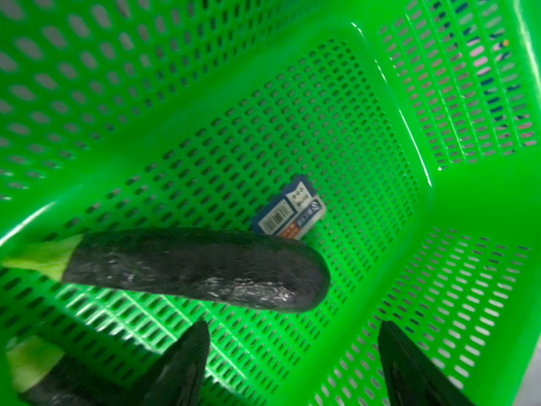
The real-world length of the eggplant at x=195, y=267 comes to approximately 15.1 cm.
The eggplant at x=195, y=267 appears at a camera distance of 11.4 cm.
